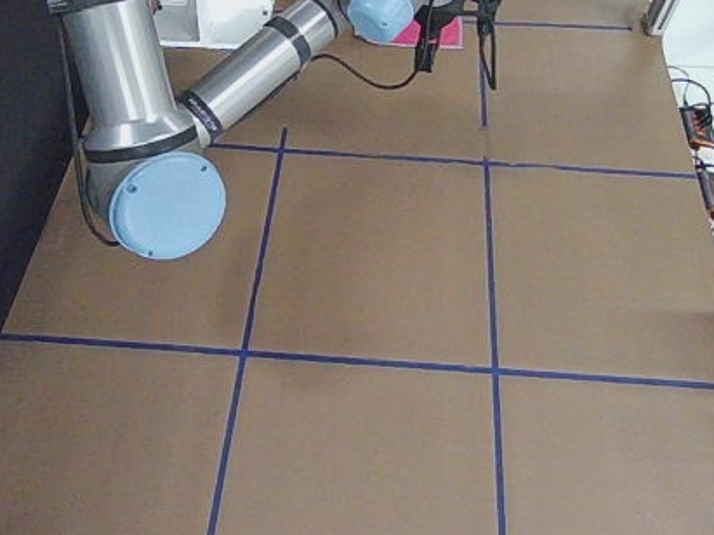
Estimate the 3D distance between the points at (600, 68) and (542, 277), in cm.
53.8
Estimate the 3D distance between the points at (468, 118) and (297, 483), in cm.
74.2
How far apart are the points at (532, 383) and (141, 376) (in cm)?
61.0
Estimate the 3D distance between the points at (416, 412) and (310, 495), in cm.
19.3
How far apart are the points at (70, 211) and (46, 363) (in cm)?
27.2
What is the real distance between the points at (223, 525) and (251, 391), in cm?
18.3
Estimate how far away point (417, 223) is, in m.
1.159
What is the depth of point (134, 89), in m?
0.630
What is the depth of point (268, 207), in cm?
118.3
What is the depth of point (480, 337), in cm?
103.8
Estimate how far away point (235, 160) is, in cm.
124.1
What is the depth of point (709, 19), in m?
1.626
